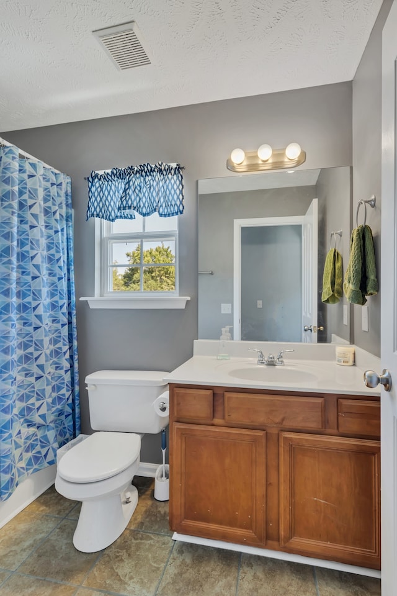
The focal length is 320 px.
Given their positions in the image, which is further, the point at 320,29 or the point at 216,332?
the point at 216,332

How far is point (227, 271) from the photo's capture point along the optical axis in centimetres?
200

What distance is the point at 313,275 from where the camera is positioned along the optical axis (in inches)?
74.2

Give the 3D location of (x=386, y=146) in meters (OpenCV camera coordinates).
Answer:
(0.61, -0.49, 1.03)

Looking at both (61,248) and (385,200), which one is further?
(61,248)

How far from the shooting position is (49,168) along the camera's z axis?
6.67ft

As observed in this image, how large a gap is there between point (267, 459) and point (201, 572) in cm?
58

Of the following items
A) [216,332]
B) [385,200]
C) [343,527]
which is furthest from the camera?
[216,332]

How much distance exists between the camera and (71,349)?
221 centimetres

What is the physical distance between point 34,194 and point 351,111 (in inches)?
75.9

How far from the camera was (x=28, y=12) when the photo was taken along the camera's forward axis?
1.40 meters

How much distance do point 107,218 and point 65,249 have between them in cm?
35

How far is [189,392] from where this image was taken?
1.52 m

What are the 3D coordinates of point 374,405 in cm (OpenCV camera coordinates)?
(74, 45, 133)

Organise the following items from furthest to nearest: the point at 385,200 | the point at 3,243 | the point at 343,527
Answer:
the point at 3,243, the point at 343,527, the point at 385,200

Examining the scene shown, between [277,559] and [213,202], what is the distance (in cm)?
194

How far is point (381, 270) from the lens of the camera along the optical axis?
1086mm

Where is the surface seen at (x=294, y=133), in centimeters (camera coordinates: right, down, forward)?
(58, -100, 193)

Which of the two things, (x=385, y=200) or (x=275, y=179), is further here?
(x=275, y=179)

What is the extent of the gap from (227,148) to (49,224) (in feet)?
4.05

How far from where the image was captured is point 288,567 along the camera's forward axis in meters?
1.44

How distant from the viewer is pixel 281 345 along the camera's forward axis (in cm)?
192

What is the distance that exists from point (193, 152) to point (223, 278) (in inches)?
33.6
